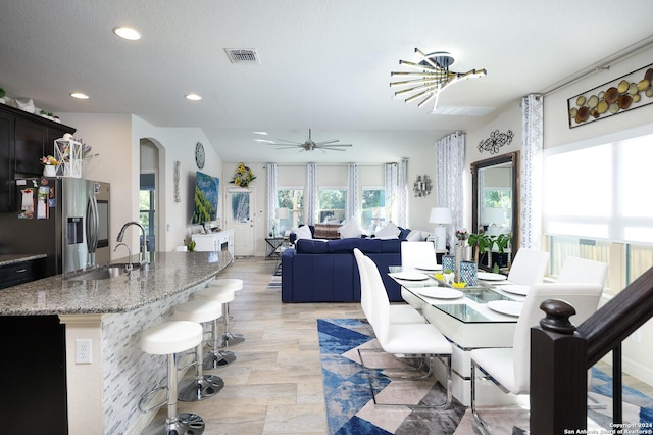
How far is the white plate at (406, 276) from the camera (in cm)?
287.9
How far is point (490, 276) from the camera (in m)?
2.949
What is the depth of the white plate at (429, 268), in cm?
332.1
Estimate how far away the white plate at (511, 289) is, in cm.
247.9
